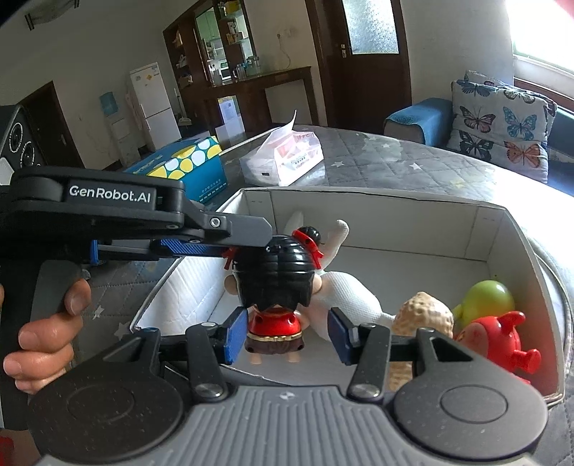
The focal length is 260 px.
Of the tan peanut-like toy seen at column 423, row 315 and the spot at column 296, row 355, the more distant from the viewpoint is the spot at column 296, row 355.
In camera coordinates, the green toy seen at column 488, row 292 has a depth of 15 cm.
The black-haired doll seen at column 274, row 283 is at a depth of 15 cm.
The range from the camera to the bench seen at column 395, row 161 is 43 cm.
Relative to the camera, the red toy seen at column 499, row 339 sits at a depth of 11 cm.
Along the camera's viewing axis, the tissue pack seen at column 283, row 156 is 40 cm out.
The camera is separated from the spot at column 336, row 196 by 25 cm.
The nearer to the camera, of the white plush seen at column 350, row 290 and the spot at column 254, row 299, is the spot at column 254, row 299.
